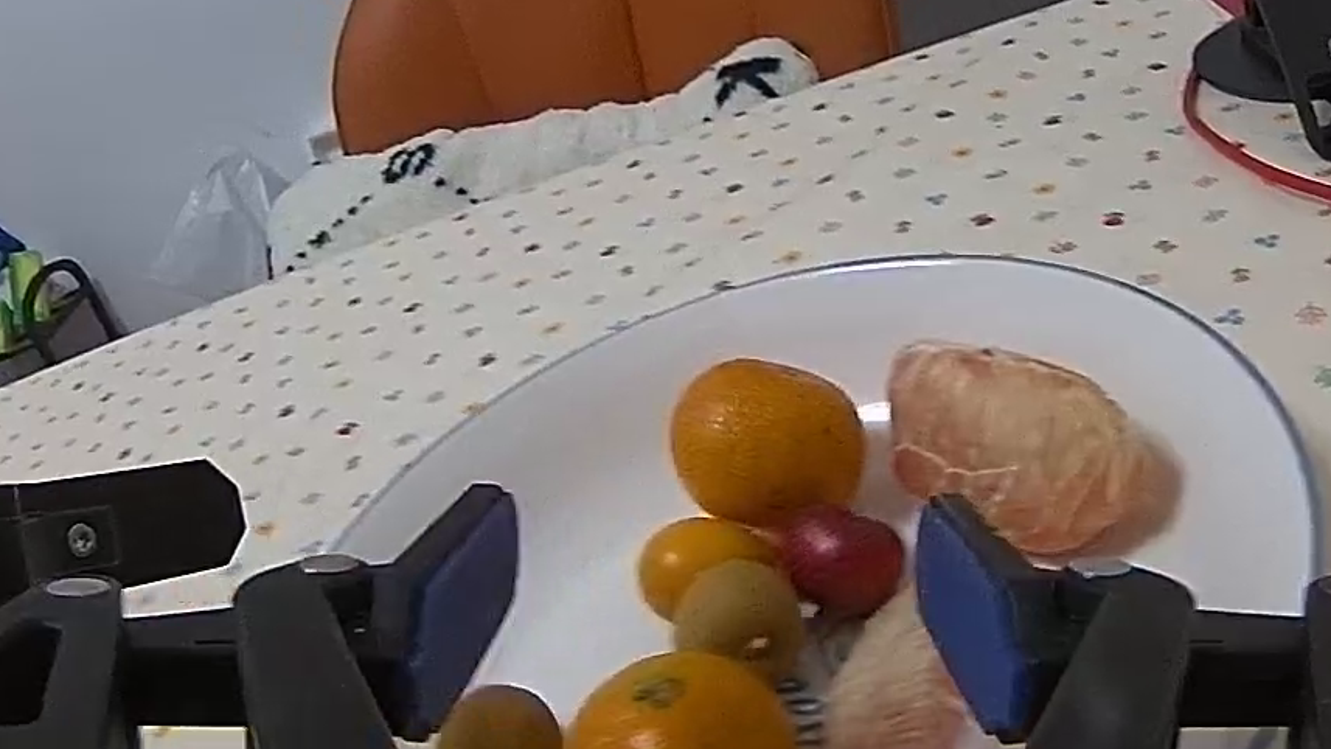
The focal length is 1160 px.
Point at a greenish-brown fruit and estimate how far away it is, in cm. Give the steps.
Position in the image: (741, 613)
Edges: (683, 592), (802, 635)
Span in the image = √((802 - 683)² + (635 - 592)²) = 127 px
True span ≈ 2.4 cm
Depth = focal length · true span / span in the image = 1160 · 2.4 / 127 = 21.9 cm
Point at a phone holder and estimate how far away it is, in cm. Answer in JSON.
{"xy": [1324, 3], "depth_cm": 33.5}
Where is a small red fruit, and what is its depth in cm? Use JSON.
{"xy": [842, 558], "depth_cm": 21.8}
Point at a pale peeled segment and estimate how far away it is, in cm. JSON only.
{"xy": [881, 734], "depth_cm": 17.3}
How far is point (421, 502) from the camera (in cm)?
26.3
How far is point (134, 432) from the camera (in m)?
0.447
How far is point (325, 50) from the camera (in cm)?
170.7
